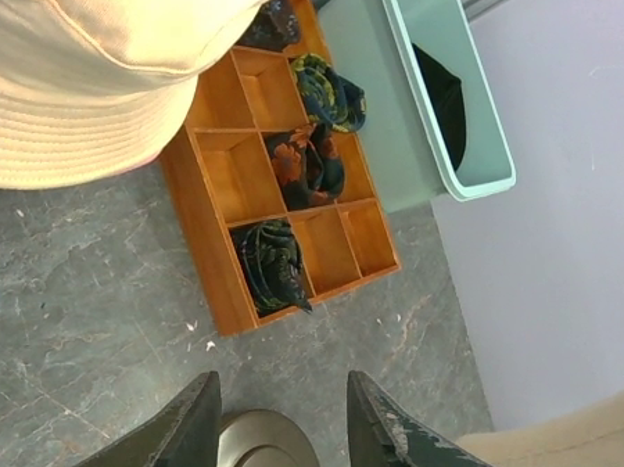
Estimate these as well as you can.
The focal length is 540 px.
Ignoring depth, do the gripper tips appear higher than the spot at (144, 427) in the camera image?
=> yes
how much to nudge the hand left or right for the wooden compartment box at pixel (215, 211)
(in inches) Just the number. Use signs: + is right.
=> -2.3
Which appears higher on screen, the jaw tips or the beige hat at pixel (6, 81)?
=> the beige hat at pixel (6, 81)
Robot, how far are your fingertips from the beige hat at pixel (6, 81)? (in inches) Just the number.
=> 8.3
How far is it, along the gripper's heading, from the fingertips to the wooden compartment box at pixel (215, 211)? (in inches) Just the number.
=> 10.5
